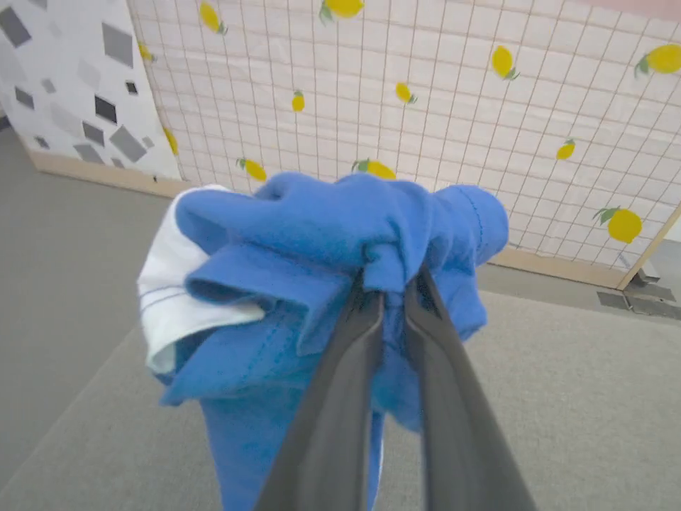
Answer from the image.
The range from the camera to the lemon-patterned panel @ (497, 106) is 0.650 meters.
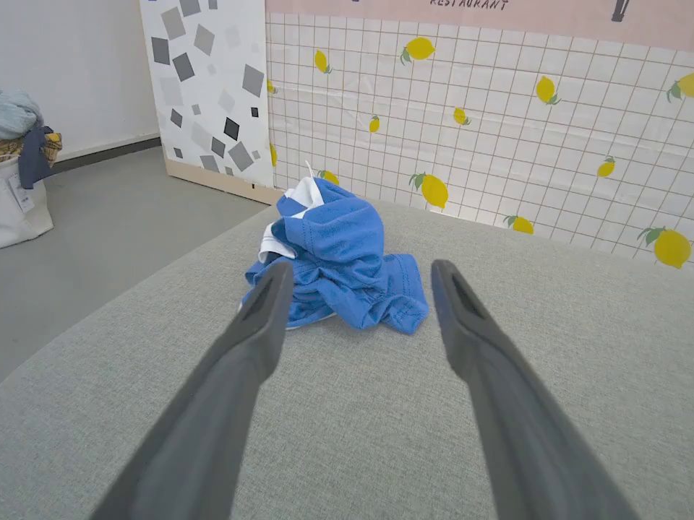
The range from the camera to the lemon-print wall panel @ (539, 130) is 0.822 meters.
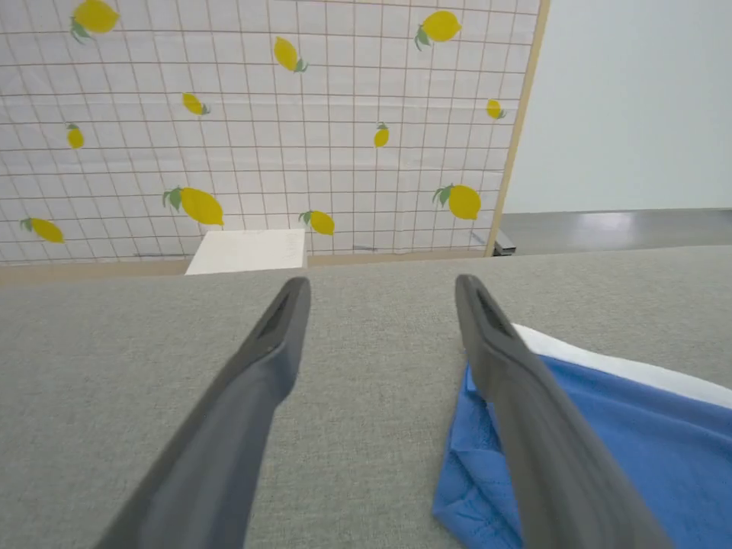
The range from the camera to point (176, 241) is 0.840 meters.
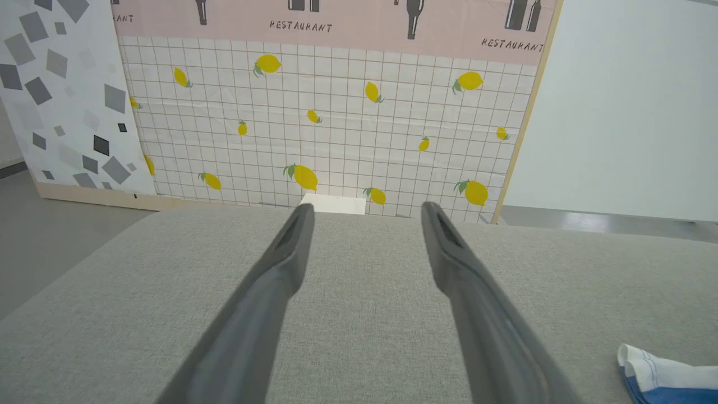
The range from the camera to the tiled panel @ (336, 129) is 0.868 meters.
